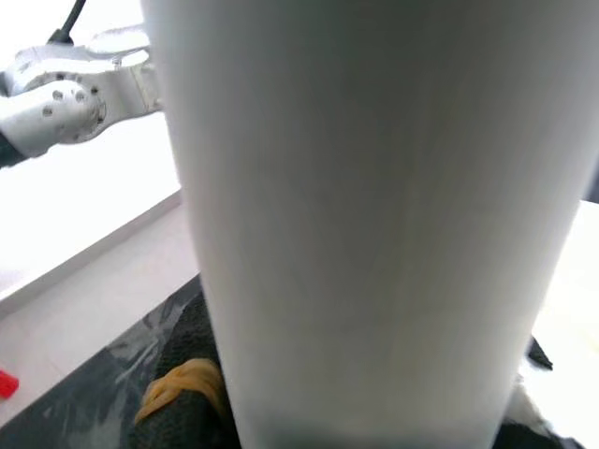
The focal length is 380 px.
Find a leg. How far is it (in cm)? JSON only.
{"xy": [374, 214], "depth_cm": 5.1}
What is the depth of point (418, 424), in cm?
6.4
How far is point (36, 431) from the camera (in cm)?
22.1
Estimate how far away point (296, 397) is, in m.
0.063
